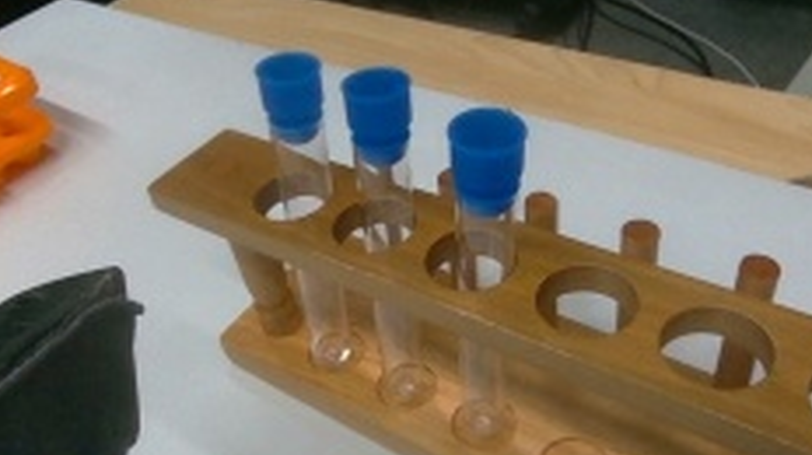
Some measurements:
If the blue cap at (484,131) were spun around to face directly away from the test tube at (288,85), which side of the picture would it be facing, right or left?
right
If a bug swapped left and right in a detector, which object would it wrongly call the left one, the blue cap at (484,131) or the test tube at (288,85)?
the blue cap
